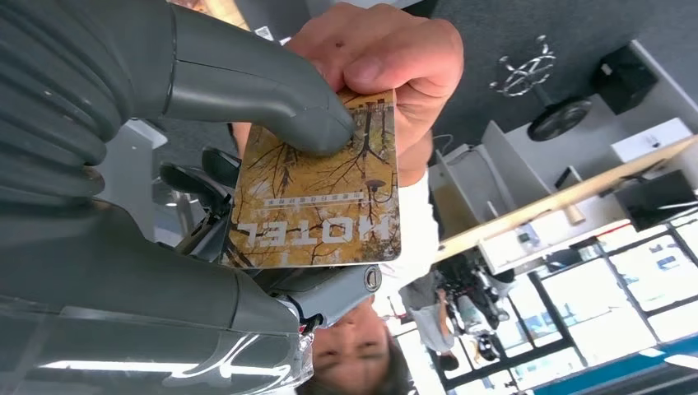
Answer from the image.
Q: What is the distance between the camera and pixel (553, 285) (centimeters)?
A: about 549.9 cm
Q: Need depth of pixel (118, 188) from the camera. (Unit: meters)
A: about 1.261 m
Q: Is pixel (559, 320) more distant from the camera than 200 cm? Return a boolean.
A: true
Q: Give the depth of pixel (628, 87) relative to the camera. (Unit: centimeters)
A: about 214.6 cm
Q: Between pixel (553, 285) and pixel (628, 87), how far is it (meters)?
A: about 4.189 m
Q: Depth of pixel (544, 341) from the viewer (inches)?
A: about 208.9 in
